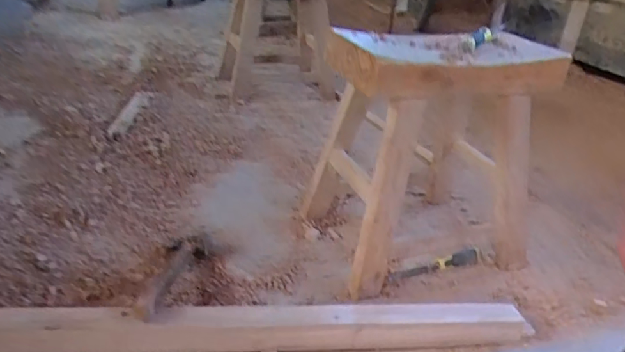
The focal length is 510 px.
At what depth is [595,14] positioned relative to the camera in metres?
2.451

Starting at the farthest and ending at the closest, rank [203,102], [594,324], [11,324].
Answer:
[203,102]
[594,324]
[11,324]

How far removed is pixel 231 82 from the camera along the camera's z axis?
213.2 centimetres

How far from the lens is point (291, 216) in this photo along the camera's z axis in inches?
52.27

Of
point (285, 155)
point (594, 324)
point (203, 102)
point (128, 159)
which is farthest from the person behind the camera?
point (203, 102)

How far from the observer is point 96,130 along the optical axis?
1.592 m

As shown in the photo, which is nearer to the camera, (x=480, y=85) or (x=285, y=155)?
(x=480, y=85)

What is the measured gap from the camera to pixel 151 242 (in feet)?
3.798

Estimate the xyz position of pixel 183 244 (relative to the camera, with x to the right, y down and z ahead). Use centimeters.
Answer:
(-28.4, 14.9, 112.0)

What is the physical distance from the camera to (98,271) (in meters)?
1.046

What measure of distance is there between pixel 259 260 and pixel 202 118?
81.9cm

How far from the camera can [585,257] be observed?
1.325 metres

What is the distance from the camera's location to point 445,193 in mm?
1499

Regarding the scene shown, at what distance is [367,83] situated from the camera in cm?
93.9

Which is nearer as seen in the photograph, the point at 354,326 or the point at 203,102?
the point at 354,326

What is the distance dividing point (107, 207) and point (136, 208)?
0.224ft

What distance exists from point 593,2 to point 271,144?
5.880 feet

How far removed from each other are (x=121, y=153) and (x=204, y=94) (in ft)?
2.073

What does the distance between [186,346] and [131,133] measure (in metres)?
0.894

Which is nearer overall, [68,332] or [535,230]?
[68,332]

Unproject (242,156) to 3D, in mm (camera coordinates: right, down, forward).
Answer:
(-220, -61, 1608)

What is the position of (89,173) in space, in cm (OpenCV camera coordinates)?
(-60.2, -0.6, 137.6)

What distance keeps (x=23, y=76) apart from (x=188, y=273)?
4.902 ft
